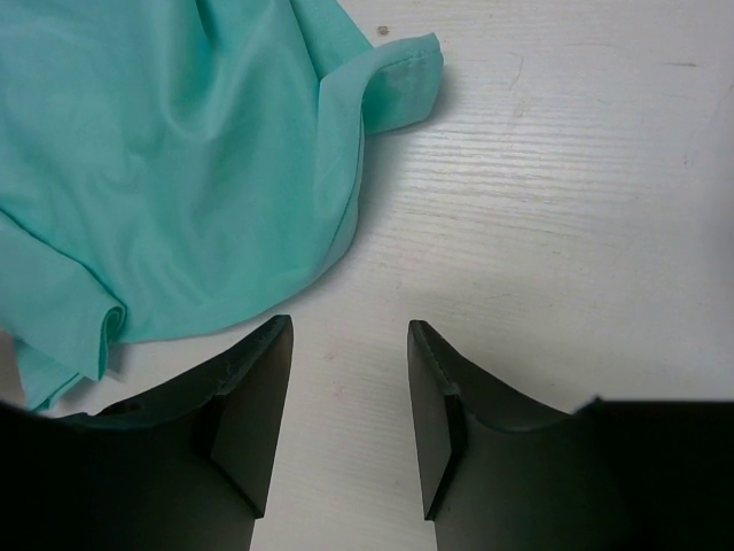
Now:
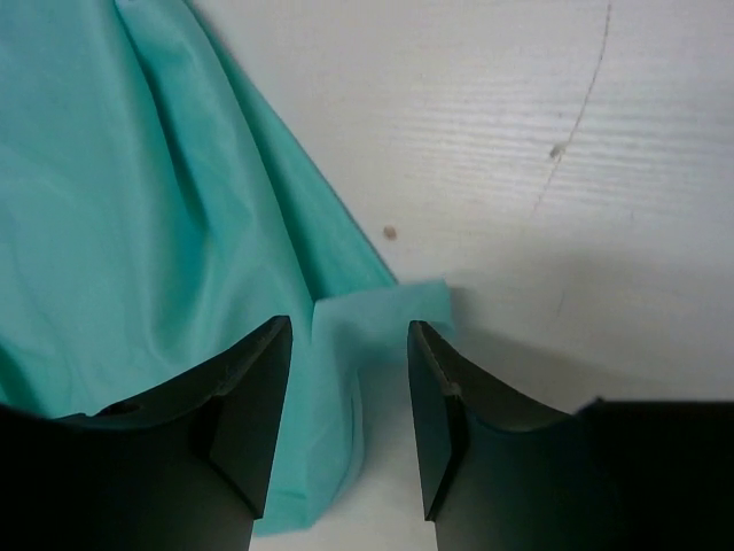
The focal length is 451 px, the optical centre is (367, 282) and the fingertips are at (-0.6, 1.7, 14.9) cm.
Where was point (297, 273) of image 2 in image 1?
[306, 56]
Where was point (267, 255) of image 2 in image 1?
[281, 35]
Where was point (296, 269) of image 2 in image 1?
[304, 52]
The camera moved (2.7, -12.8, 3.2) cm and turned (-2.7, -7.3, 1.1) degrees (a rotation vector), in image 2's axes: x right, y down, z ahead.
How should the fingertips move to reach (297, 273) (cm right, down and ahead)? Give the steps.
Match in image 1: (306, 56)
Lens distortion: small
Corrected for the turn = (306, 56) rotated by (2.7, 7.3, -1.1) degrees = (358, 32)
Parallax in y = 32 - 273 = -241 px
Pixels from centre = 32 - 282 = -250 px
Depth = (focal length * move down - pixels from centre * move ahead) / parallax = (451 * (-12.8) - (-250) * 3.2) / (-241) = (-5772.8 - (-800)) / (-241) = -4972.8 / (-241) = 20.6 cm
Right of the camera = (x - centre x) * depth / focal length = (297 - 367) * 20.6 / 451 = -3.2 cm
Down from the camera = (y - centre y) * depth / focal length = (273 - 282) * 20.6 / 451 = -0.4 cm
Offset = (right, down, depth) - fingertips = (-3.2, -0.4, 20.6) - (-0.6, 1.7, 14.9) = (-2.6, -2.1, 5.7) cm
Between the fingers? no
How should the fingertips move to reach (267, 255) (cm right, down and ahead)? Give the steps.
Match in image 1: (281, 35)
Lens distortion: small
Corrected for the turn = (281, 35) rotated by (2.7, 7.3, -1.1) degrees = (333, 12)
Parallax in y = 12 - 255 = -243 px
Pixels from centre = 12 - 282 = -270 px
Depth = (focal length * move down - pixels from centre * move ahead) / parallax = (451 * (-12.8) - (-270) * 3.2) / (-243) = (-5772.8 - (-864)) / (-243) = -4908.8 / (-243) = 20.2 cm
Right of the camera = (x - centre x) * depth / focal length = (267 - 367) * 20.2 / 451 = -4.5 cm
Down from the camera = (y - centre y) * depth / focal length = (255 - 282) * 20.2 / 451 = -1.2 cm
Offset = (right, down, depth) - fingertips = (-4.5, -1.2, 20.2) - (-0.6, 1.7, 14.9) = (-3.9, -2.9, 5.3) cm
Between the fingers? no
